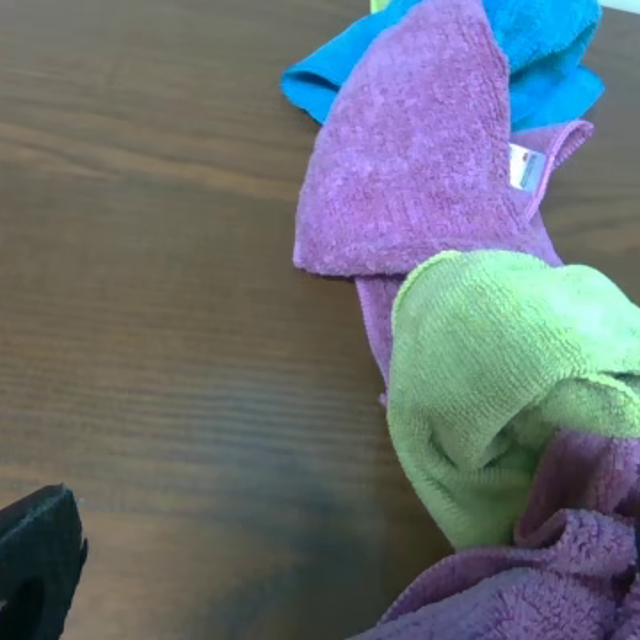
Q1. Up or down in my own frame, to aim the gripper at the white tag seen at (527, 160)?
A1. Up.

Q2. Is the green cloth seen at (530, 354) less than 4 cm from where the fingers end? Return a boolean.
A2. False

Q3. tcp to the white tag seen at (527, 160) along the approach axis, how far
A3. 231 mm.

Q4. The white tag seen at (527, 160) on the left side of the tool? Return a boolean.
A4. False

